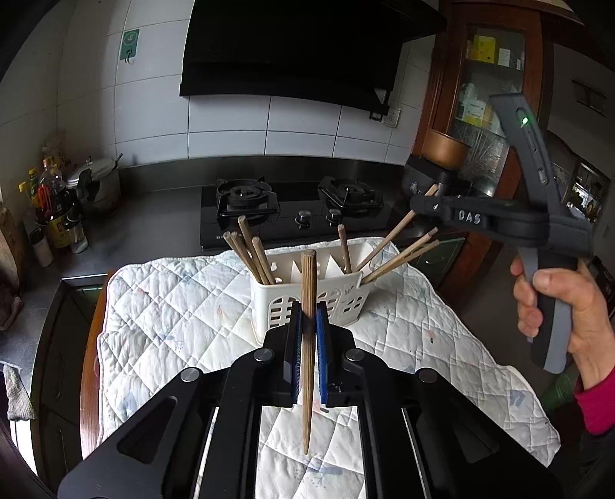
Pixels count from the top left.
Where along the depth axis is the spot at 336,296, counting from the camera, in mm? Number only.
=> 332
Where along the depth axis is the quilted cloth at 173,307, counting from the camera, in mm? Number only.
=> 379
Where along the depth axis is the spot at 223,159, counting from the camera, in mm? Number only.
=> 867
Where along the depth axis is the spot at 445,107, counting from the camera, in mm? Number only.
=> 945
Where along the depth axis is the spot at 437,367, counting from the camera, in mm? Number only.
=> 344
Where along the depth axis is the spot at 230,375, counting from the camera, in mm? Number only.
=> 66
